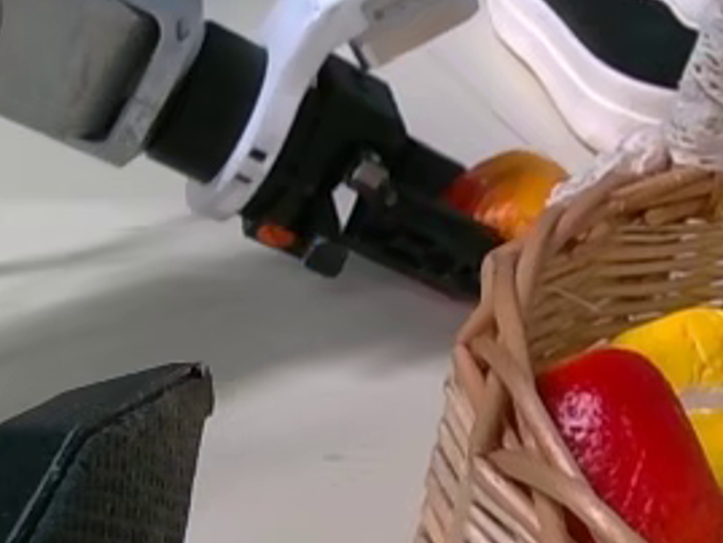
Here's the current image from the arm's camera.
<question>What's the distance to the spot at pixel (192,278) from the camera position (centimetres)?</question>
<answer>Roughly 40.5 cm from the viewpoint.</answer>
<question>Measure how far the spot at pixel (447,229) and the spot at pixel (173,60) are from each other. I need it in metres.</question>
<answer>About 0.108 m, straight-line.</answer>
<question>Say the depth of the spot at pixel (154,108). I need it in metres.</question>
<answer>About 0.334 m.</answer>
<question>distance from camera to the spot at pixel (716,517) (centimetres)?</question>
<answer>21.4 cm or so.</answer>
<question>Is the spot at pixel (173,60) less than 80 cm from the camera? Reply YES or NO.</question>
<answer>YES</answer>
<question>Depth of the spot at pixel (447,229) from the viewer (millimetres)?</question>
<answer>Roughly 374 mm from the viewpoint.</answer>
